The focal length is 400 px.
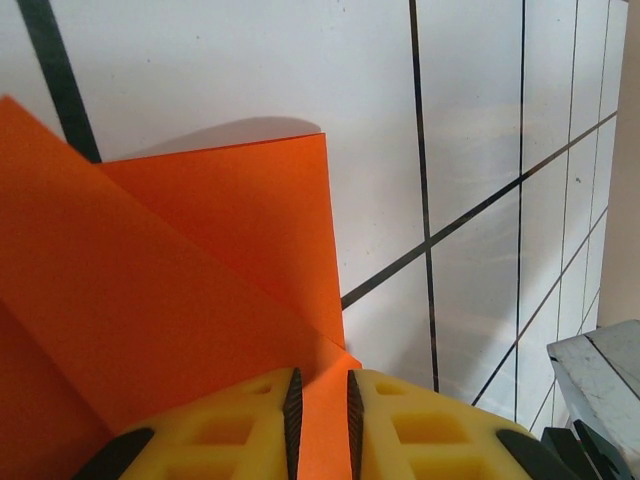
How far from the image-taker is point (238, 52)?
3.04 inches

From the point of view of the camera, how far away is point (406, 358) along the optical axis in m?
0.143

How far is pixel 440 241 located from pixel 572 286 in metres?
0.268

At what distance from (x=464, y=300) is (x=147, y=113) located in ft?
0.493

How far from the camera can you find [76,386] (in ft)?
0.201

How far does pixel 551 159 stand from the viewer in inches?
9.68

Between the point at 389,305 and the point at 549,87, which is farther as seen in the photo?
the point at 549,87

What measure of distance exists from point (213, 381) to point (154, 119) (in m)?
0.051

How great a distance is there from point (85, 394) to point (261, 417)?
2.8cm

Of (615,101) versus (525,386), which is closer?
(525,386)

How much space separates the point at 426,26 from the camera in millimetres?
125

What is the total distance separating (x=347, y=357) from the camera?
0.108 meters

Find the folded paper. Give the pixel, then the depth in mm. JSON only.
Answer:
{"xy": [180, 290], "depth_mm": 72}

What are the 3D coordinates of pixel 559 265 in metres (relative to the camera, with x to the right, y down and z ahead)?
(0.183, 0.018, 0.298)

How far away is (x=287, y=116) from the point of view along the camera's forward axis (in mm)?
88

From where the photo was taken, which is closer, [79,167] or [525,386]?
[79,167]

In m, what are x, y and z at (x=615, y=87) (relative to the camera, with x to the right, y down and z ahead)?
(0.284, -0.148, 0.374)

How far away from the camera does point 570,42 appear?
24.4cm
